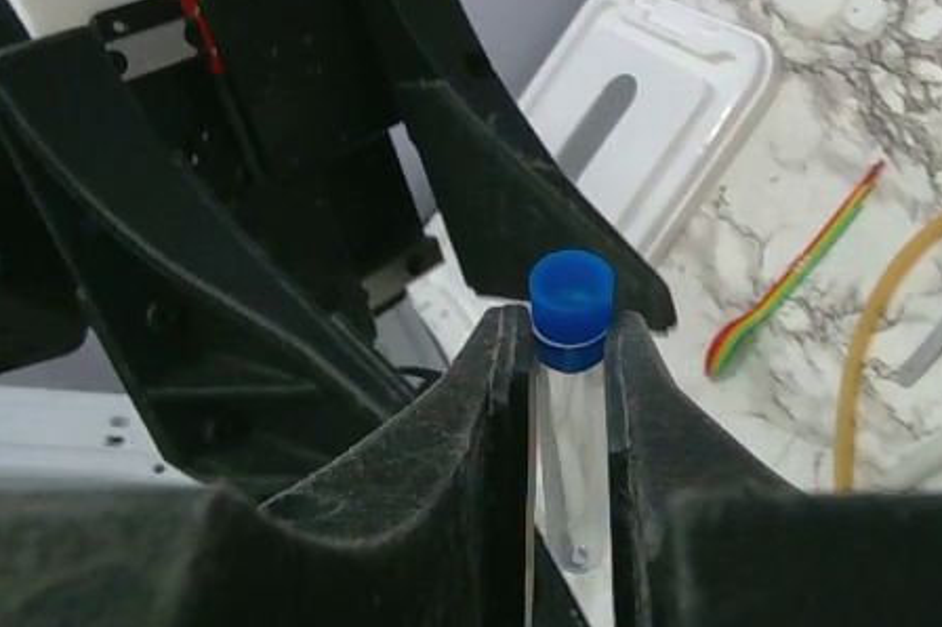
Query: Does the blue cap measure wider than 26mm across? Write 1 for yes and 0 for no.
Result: 0
